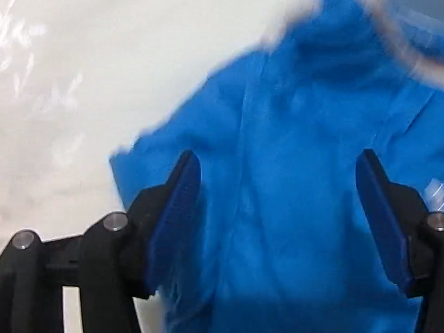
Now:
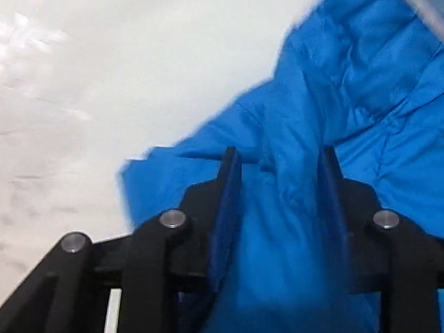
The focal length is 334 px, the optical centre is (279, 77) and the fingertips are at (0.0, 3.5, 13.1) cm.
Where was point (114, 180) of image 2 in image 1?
[108, 163]
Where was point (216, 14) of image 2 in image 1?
[185, 2]
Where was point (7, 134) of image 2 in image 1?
out of view
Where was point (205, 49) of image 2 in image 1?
[179, 34]
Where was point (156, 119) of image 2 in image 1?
[142, 102]
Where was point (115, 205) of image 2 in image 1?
[111, 186]
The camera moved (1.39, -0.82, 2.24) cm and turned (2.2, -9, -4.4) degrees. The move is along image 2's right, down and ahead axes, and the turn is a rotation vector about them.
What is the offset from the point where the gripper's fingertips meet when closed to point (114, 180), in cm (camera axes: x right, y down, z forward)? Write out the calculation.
Same point in image 1: (108, 163)
Lens distortion: significant, but it mostly cancels in the depth
Without the rotation = (108, 163) rotated by (-2.2, 9, 4.4) degrees = (162, 160)
Disparity in x = 162 - 114 = 48 px
Pixels from centre = 162 - 279 = -117 px
Depth = (focal length · move right - pixels from centre · move ahead) / disparity = (334 · 1.39 - (-117) · 2.24) / 48 = (464.26 - (-262.08)) / 48 = 726.34 / 48 = 15.1 cm
Right of the camera ≈ -8.5 cm
Down from the camera ≈ 5.3 cm
Offset = (right, down, depth) - fingertips = (-8.5, 5.3, 15.1) - (0.0, 3.5, 13.1) = (-8.5, 1.8, 2.0) cm
Is that point where the fingertips would close? no
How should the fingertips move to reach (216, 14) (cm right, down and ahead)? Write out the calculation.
Same point in image 1: (185, 2)
Lens distortion: too large to triangulate
Depth by eye ≈ 21.2 cm
Right of the camera ≈ -4.2 cm
Down from the camera ≈ -4.1 cm
Offset = (right, down, depth) - fingertips = (-4.2, -4.1, 21.2) - (0.0, 3.5, 13.1) = (-4.2, -7.6, 8.1) cm
Is that point where the fingertips would close? no
